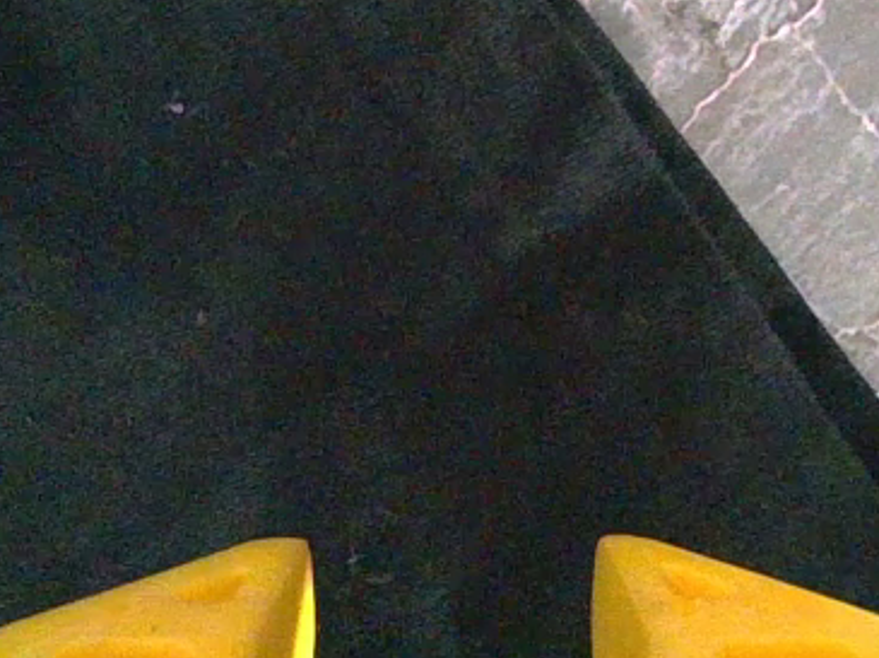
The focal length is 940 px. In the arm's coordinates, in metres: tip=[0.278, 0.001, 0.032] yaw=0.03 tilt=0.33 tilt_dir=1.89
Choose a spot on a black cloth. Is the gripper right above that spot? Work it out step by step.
Black cloth: at (169, 191)
Going straight down, the gripper lands at: (463, 532)
Gap right in the picture ≈ -0.032 m
Gap up in the picture ≈ 0.038 m
Picture right, in the arm's axes = (cos(yaw), sin(yaw)) = (cos(0.03), sin(0.03)) = (1.000, 0.030)
Picture up, in the arm's axes = (-sin(yaw), cos(yaw)) = (-0.030, 1.000)
Move = gap right × picture right + gap up × picture up = -0.032 × (1.000, 0.030) + 0.038 × (-0.030, 1.000) = (-0.033, 0.037) m
Goal = tip + move = (0.278, 0.001) + (-0.033, 0.037) = (0.245, 0.038) m
Length of the move = √((-0.033)² + 0.037²) = 0.050 m
Lined up (within 0.02 m)? 0.050 ≥ 0.02, so no
